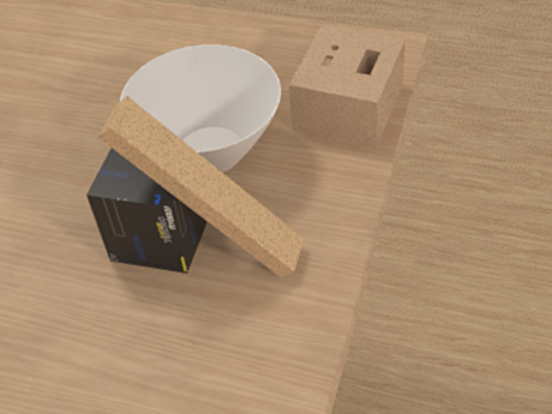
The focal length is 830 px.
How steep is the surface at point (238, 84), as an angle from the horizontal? About 60°
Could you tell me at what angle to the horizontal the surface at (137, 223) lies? About 90°
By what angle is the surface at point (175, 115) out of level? About 57°
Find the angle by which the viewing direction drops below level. About 49°
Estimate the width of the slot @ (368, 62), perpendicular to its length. About 17 millimeters
